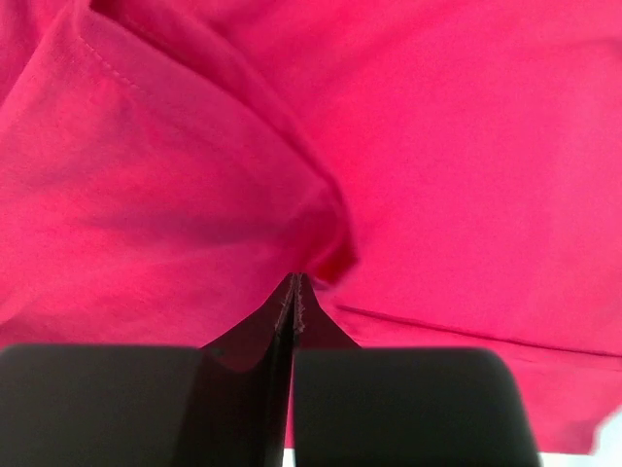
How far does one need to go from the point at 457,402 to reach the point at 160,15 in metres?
0.142

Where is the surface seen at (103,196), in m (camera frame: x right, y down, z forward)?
(-0.079, -0.016, 0.145)

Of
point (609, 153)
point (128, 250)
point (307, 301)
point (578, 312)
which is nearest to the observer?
point (307, 301)

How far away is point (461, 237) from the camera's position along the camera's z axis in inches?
8.58

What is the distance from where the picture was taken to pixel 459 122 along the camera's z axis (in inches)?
7.28

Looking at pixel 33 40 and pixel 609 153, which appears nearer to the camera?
pixel 33 40

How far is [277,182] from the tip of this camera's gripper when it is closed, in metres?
0.044

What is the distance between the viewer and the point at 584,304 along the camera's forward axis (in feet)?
0.969

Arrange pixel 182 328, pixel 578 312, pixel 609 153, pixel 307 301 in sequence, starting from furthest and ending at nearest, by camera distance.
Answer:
pixel 578 312 → pixel 609 153 → pixel 182 328 → pixel 307 301

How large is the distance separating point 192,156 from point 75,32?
53 millimetres

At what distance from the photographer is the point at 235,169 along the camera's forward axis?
0.158 metres

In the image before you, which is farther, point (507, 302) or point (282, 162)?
point (507, 302)

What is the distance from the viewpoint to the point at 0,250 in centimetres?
14.1

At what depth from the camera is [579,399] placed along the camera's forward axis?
1.210ft

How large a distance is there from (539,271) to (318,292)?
0.164 m

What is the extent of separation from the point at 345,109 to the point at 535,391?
0.309 metres

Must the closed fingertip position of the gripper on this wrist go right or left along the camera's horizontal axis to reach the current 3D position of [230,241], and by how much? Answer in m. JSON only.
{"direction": "left", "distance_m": 0.030}

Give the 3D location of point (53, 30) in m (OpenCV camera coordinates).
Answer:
(-0.079, -0.064, 0.117)

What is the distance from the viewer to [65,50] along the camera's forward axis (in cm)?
12.0

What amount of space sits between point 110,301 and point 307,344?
0.384 ft

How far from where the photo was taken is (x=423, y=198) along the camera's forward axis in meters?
0.197

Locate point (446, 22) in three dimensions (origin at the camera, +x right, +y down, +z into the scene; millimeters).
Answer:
(58, -91, 162)

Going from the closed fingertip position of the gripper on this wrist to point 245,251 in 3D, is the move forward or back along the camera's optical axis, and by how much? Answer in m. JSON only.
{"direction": "forward", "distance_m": 0.026}

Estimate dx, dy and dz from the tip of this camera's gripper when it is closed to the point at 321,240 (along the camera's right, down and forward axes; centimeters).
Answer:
(1.1, -1.5, 3.7)

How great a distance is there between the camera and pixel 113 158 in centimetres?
14.1

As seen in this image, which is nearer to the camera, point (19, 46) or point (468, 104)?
point (19, 46)

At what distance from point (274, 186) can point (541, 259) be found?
0.193 meters
